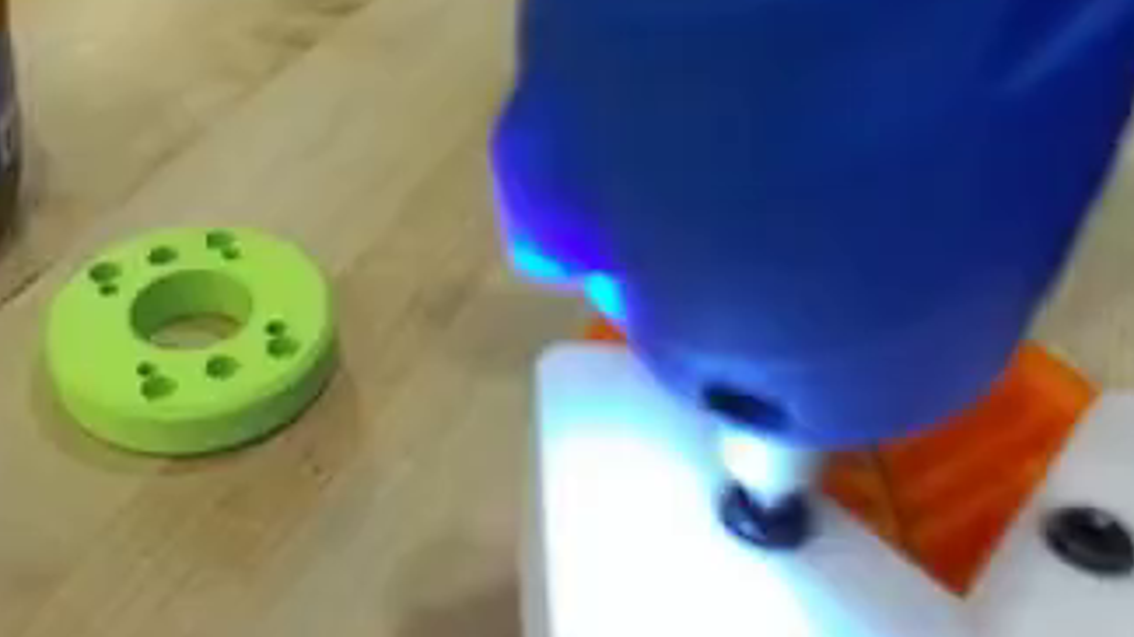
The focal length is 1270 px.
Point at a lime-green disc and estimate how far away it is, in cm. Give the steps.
Pixel: (187, 337)
Edges: (47, 341), (334, 341)
Apparent span = 334 - 47 = 287 px
Physical span ≈ 8.6 cm
Distance from the camera = focal length × physical span / apparent span = 1270 × 8.6 / 287 = 38.1 cm
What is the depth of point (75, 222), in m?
0.463
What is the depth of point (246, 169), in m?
0.493
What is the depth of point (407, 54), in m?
0.568
